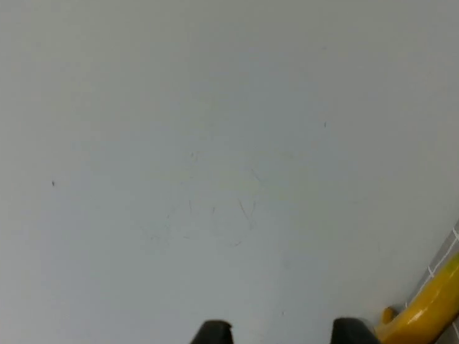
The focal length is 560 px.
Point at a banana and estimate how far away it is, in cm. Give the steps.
Pixel: (431, 310)
Opposite edges: (426, 284), (454, 319)
Span in pixels = √((454 - 426)² + (319 - 284)²) = 45 px
Actual span ≈ 3.8 cm
Depth = focal length × actual span / span in pixels = 560 × 3.8 / 45 = 47.3 cm
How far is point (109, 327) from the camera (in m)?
0.654
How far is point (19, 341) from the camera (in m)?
0.662
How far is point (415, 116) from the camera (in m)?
0.554
